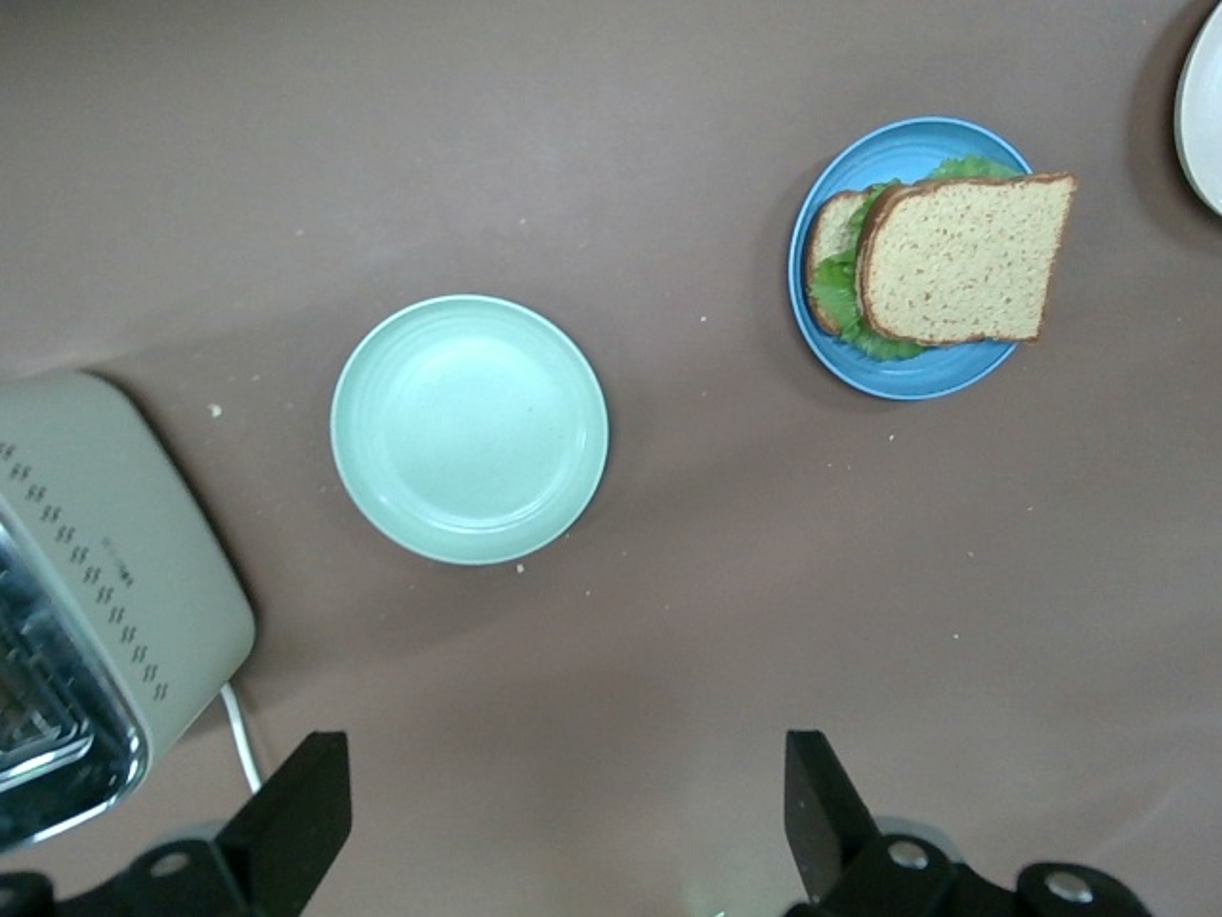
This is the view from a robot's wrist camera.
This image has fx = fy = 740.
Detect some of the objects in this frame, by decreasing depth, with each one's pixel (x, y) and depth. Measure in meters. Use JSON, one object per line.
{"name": "mint green plate", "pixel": [468, 428], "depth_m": 0.552}
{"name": "blue plate", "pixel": [907, 151], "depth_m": 0.529}
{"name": "sandwich", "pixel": [969, 251], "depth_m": 0.492}
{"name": "white toaster", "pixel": [123, 612], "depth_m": 0.427}

